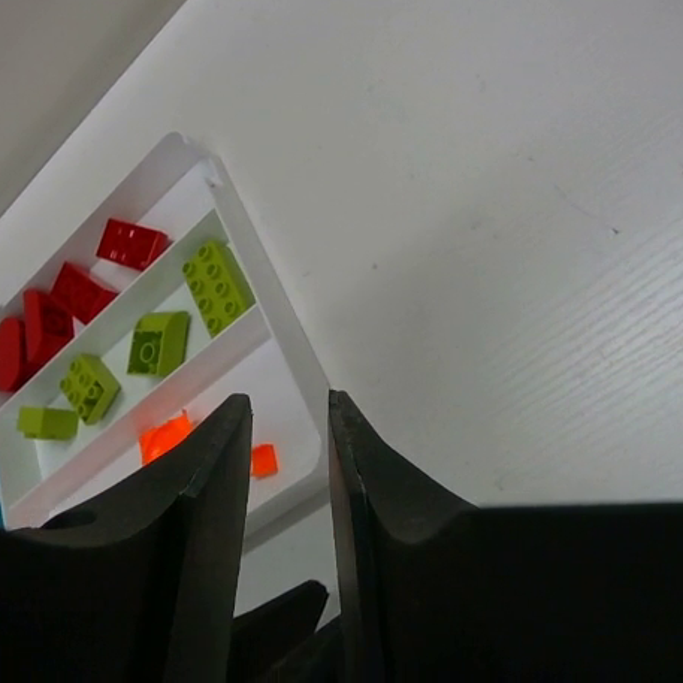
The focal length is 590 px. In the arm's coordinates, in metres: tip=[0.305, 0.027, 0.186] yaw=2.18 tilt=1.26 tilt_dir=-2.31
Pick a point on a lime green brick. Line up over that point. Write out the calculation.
Lime green brick: pixel (221, 293)
Spot straight below the gripper: (501, 456)
Error right in the image ~ -0.150 m
Error up in the image ~ 0.107 m
Image right, in the arm's axes = (cos(yaw), sin(yaw)) = (cos(2.18), sin(2.18)) = (-0.572, 0.820)
Image up, in the arm's axes = (-sin(yaw), cos(yaw)) = (-0.820, -0.572)
Move = error right * image right + error up * image up = -0.150 * (-0.572, 0.820) + 0.107 * (-0.820, -0.572) = (-0.002, -0.184) m
New position = tip + move = (0.305, 0.027) + (-0.002, -0.184) = (0.303, -0.157) m
Distance to move = sqrt((-0.002)**2 + (-0.184)**2) = 0.184 m
Lined up to begin with (within 0.02 m)? 0.184 >= 0.02, so no
